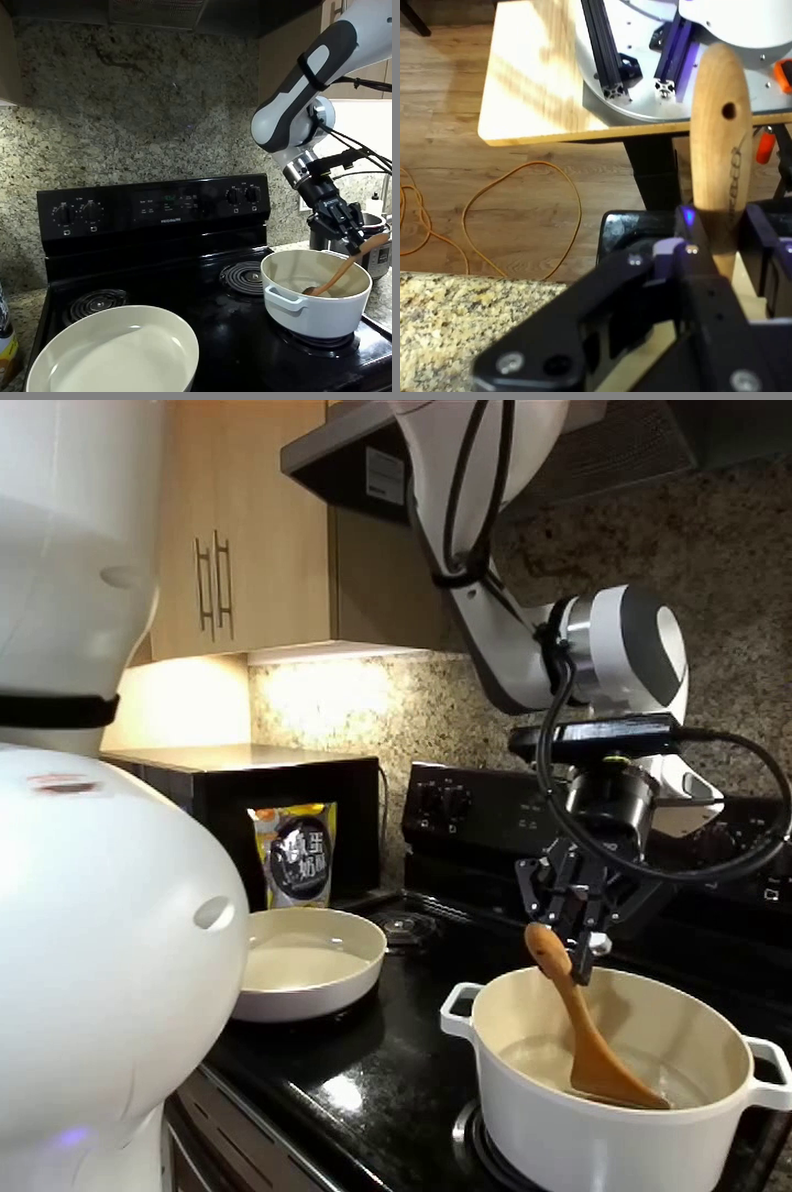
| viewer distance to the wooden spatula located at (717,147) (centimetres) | 14.8 |
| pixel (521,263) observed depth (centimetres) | 142.9 |
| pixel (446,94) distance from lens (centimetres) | 183.5 |
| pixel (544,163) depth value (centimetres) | 156.9 |
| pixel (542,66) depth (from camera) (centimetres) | 53.7 |
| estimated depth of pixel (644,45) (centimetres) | 49.7 |
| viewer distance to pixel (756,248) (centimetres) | 14.1 |
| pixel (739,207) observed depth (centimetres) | 15.8 |
